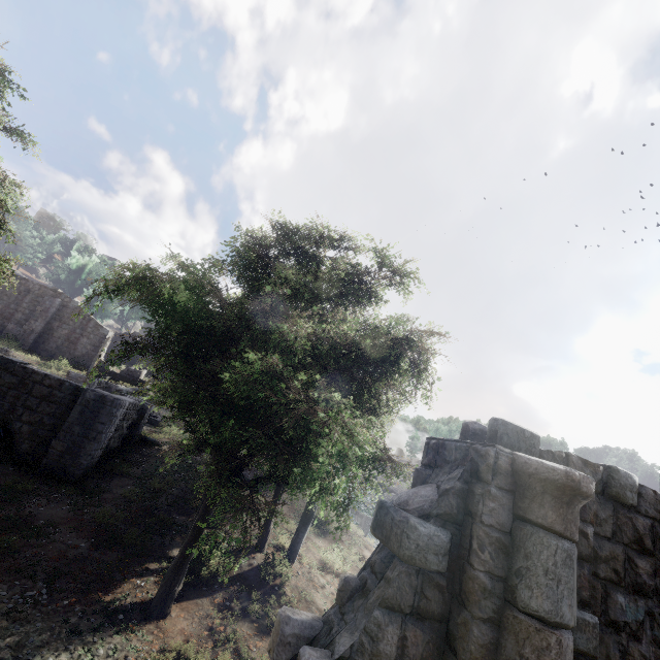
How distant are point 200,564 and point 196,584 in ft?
1.72

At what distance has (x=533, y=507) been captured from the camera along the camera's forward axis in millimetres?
3072

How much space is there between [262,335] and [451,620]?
169 inches

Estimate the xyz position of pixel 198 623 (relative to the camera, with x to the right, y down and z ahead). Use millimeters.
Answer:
(-3125, 6974, 7844)

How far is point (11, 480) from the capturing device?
10.5 m

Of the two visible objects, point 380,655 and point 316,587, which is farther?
point 316,587

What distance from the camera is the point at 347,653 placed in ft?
9.07

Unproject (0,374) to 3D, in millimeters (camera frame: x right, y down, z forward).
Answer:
(-12332, 1679, 12352)

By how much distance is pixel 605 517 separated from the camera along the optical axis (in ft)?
12.3

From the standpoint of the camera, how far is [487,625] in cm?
285

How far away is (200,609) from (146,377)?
104 feet

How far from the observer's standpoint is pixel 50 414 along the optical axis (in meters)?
12.5

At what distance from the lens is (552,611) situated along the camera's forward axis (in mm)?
2730

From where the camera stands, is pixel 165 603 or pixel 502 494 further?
pixel 165 603

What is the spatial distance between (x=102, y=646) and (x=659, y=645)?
354 inches

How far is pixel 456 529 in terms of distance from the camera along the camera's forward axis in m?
3.28

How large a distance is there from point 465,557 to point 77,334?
37212 millimetres

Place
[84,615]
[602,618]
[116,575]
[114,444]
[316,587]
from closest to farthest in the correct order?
[602,618]
[84,615]
[116,575]
[316,587]
[114,444]

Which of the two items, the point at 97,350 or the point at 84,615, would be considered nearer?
the point at 84,615

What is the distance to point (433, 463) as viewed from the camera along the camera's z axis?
4113mm

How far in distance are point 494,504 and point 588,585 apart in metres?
1.22

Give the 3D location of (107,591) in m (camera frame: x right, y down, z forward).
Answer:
(-5.27, 6.20, 7.82)

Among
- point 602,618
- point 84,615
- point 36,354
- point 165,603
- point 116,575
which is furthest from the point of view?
point 36,354
